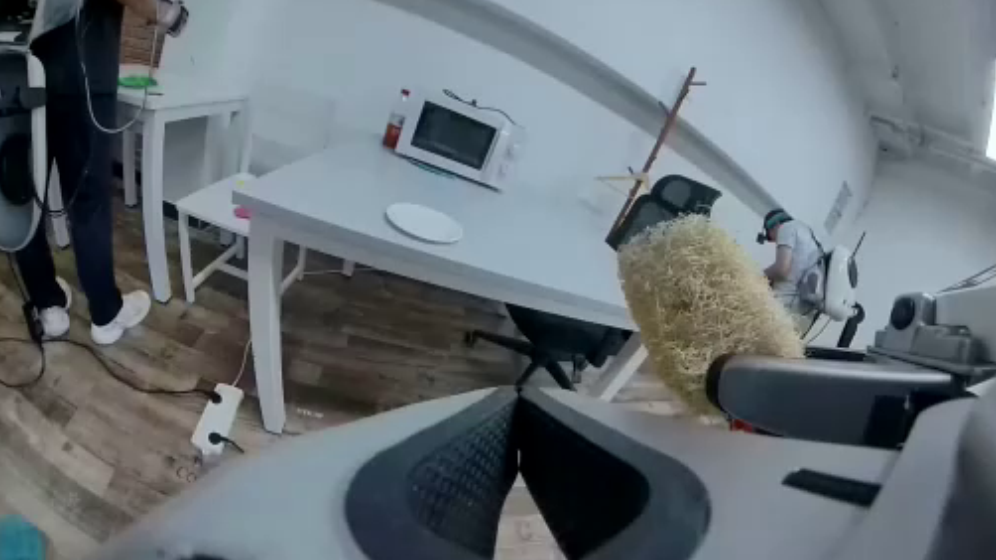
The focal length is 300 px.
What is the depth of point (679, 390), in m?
0.111
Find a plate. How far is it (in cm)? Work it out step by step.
Location: (423, 221)
Edges: (384, 213), (461, 232)
Size in the image = √((461 - 384)² + (232 - 213)²) = 79 px
Physical size ≈ 15.2 cm
Depth = focal length × physical size / size in the image = 300 × 15.2 / 79 = 57.7 cm
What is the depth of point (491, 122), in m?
1.013
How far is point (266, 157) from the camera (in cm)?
105.3
